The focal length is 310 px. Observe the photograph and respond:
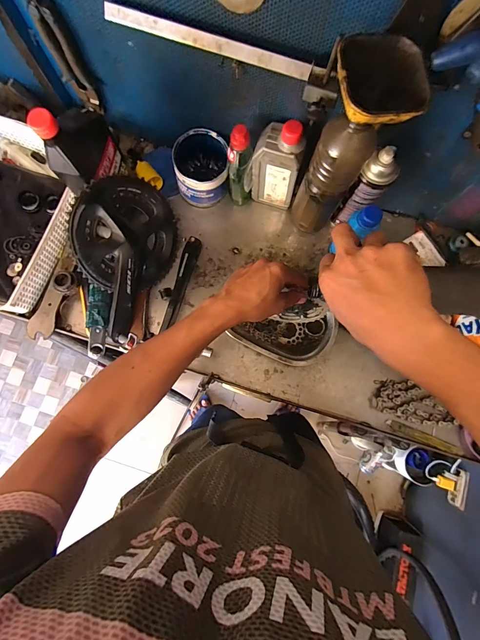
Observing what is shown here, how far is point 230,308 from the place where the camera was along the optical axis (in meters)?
0.405

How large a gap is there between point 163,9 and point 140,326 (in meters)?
0.454

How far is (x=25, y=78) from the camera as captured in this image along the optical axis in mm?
594

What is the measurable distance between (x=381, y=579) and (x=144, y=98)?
30.00 inches

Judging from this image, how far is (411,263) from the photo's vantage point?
0.271m

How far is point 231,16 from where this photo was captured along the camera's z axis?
1.273 feet

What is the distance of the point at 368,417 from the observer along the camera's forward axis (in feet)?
1.859

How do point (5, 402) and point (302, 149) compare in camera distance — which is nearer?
point (302, 149)

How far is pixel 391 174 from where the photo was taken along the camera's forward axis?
18.81 inches

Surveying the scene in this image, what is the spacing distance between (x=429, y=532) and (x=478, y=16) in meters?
1.405

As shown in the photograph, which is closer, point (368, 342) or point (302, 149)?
point (368, 342)

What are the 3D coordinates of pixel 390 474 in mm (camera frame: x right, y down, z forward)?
(624, 644, 1307)

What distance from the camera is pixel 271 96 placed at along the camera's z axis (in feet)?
1.569

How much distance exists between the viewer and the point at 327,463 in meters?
0.570

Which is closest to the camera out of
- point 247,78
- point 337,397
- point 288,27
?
point 288,27

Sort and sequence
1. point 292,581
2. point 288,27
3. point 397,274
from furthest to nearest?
1. point 288,27
2. point 397,274
3. point 292,581

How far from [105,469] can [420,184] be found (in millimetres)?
1362

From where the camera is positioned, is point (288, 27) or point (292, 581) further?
point (288, 27)

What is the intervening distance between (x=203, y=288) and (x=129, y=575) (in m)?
0.460

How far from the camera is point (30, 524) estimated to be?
24.2 centimetres

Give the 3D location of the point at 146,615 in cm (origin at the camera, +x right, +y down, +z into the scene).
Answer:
(-5.6, 17.7, 18.9)

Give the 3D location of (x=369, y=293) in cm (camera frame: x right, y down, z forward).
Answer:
(11.5, -2.3, 28.0)

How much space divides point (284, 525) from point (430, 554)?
1.186 metres
